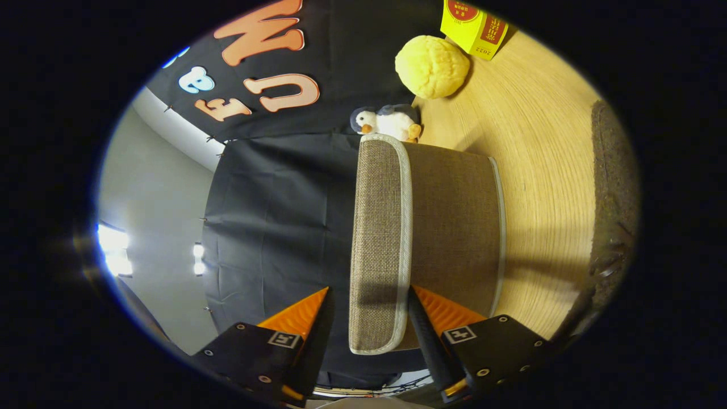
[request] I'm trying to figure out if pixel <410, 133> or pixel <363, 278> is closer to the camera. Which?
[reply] Pixel <363, 278>.
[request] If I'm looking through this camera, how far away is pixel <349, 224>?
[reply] 95.8 cm.
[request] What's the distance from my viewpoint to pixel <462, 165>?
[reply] 18.7 cm.
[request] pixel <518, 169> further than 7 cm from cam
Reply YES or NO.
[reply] YES.
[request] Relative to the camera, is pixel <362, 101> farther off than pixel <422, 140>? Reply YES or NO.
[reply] YES.
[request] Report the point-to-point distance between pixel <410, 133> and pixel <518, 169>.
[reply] 41.1 cm.
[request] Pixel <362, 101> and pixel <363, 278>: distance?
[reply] 84.7 cm.
